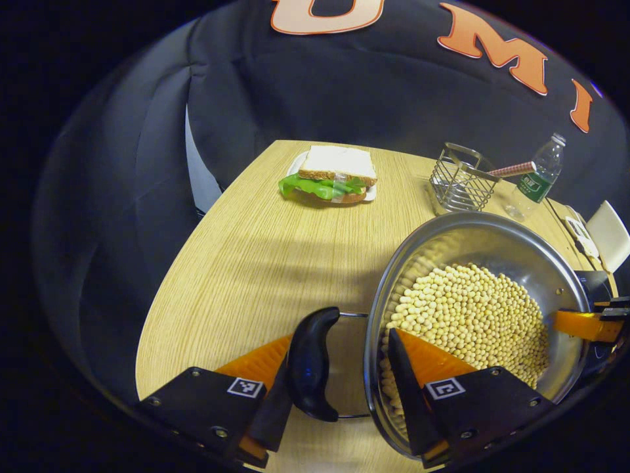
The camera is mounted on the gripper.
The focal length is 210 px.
Taking the point at 328,216 as the reference, how far behind it is the point at 217,130 in depth (inches)?
8.0 inches.
The point at 380,217 further away than the point at 336,148?
Nope.
Find how much deeper the point at 369,192 is than the point at 253,337 in this image. In inches, please.
5.0 inches.
Depth reading at the point at 496,198 (inches)?
12.0 inches.
How far would I have to move to get from the point at 336,148 to the point at 380,217 in a straight line (inches)?
6.1 inches.
Kindly provide the distance between the point at 328,216 and the point at 369,192. In inches, please.
3.0 inches.
how far away is the point at 253,337 from the point at 217,130
In inches, please.
22.9 inches.
